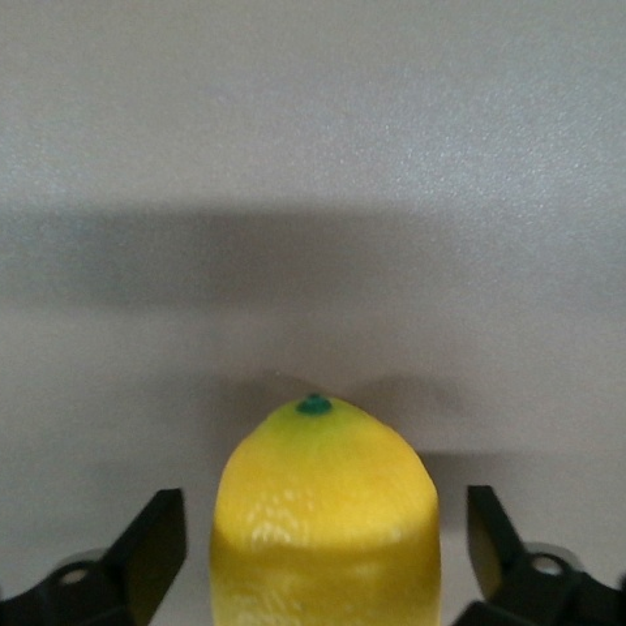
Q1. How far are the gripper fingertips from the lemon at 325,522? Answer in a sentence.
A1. Right now, the lemon at 325,522 is 51 mm from the gripper tips.

